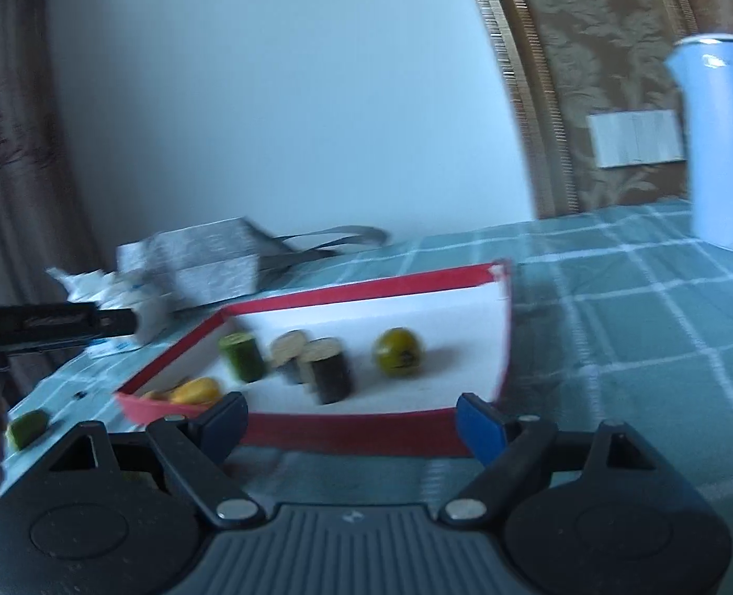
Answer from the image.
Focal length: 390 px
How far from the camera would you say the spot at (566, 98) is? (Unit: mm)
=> 516
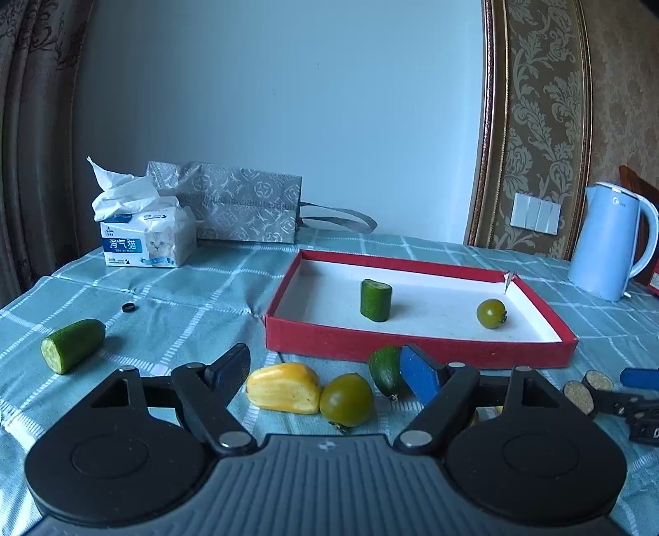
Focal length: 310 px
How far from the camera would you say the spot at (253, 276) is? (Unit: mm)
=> 399
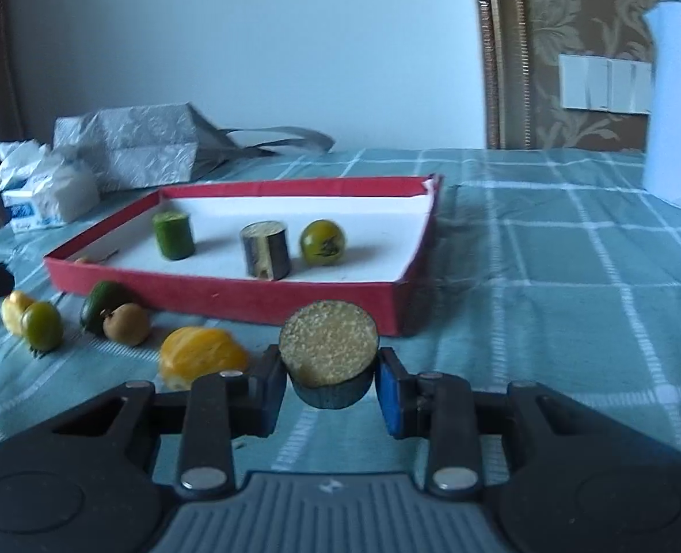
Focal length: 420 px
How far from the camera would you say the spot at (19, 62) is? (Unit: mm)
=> 880
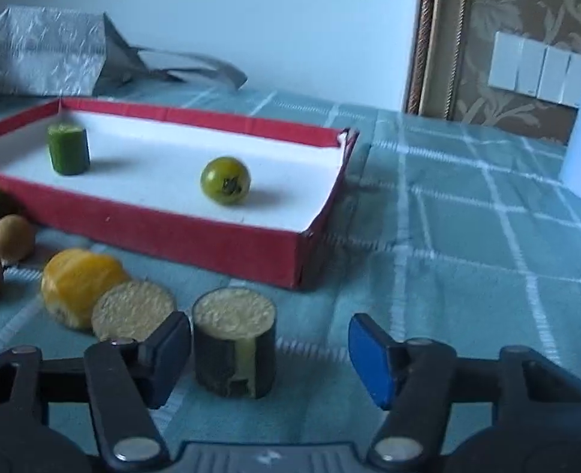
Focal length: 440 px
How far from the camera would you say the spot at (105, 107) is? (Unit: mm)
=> 426
